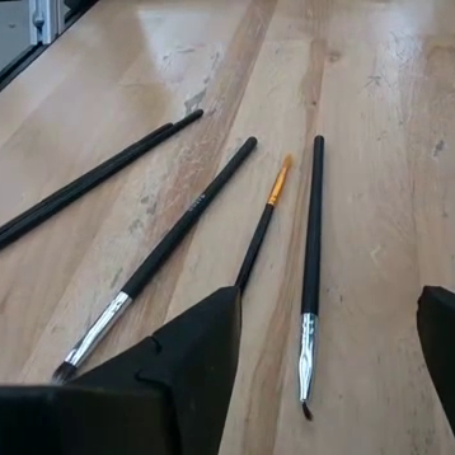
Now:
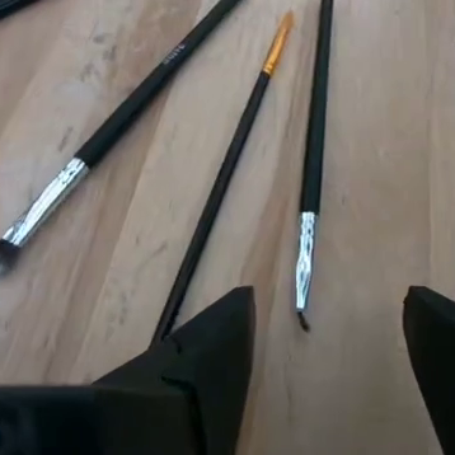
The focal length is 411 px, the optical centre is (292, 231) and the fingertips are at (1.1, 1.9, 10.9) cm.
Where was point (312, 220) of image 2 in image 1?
[312, 319]
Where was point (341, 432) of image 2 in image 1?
out of view
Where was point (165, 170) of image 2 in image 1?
[191, 294]
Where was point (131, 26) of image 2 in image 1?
[168, 186]
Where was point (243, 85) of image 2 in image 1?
[253, 216]
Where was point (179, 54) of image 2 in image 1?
[201, 202]
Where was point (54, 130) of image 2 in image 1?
[108, 272]
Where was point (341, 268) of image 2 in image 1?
[342, 361]
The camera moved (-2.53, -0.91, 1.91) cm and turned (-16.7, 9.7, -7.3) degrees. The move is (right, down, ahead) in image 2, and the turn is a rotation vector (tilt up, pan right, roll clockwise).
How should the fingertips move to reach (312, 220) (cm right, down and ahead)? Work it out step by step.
Same point in image 1: (312, 319)
Lens distortion: small
With the camera's turn undone = (312, 319) rotated by (16.7, -9.7, 7.3) degrees = (239, 195)
Shift in x = 239 - 312 = -73 px
Pixels from centre = 239 - 292 = -53 px
Depth = (focal length * move right - pixels from centre * move ahead) / shift = (411 * (-2.53) - (-53) * 1.91) / (-73) = (-1039.83 - (-101.23)) / (-73) = -938.6 / (-73) = 12.9 cm
Right of the camera = (x - centre x) * depth / focal length = (312 - 292) * 12.9 / 411 = 0.6 cm
Down from the camera = (y - centre y) * depth / focal length = (220 - 231) * 12.9 / 411 = -0.3 cm
Offset = (right, down, depth) - fingertips = (0.6, -0.3, 12.9) - (1.1, 1.9, 10.9) = (-0.5, -2.2, 2.0) cm
Between the fingers? no
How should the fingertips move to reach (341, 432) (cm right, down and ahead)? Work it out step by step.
Same point in image 1: out of view, so can't triangulate
Depth ≈ 10.7 cm
Right of the camera = (x - centre x) * depth / focal length = (341 - 292) * 10.7 / 411 = 1.3 cm
Down from the camera = (y - centre y) * depth / focal length = (432 - 231) * 10.7 / 411 = 5.2 cm
Offset = (right, down, depth) - fingertips = (1.3, 5.2, 10.7) - (1.1, 1.9, 10.9) = (0.2, 3.3, -0.2) cm
Between the fingers? no
